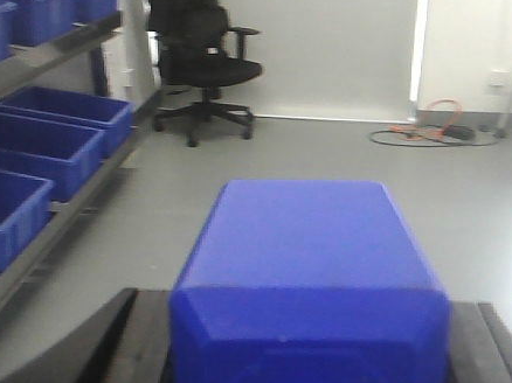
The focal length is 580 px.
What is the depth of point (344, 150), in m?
3.135
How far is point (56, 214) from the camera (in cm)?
196.4
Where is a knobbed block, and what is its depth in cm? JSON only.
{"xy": [310, 364], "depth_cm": 8.4}
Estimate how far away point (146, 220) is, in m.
2.368
